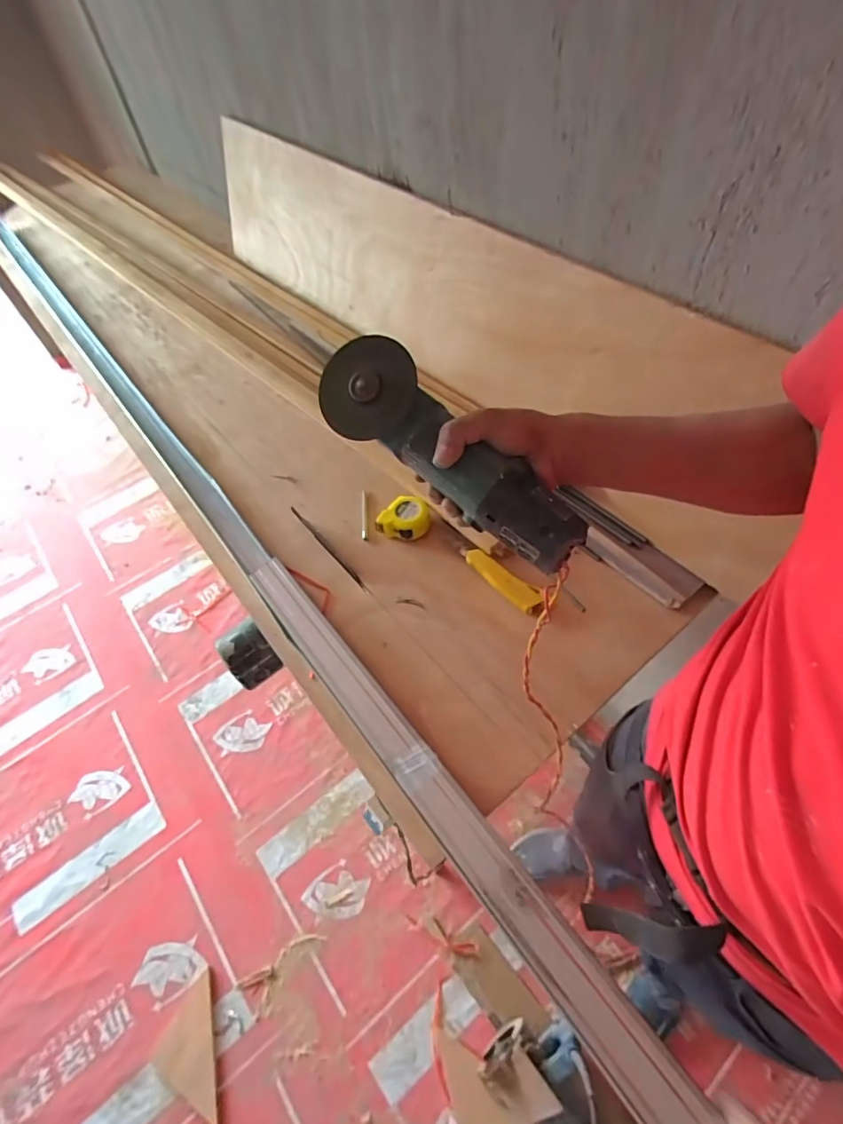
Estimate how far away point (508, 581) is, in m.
0.735
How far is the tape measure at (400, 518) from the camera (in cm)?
84.5
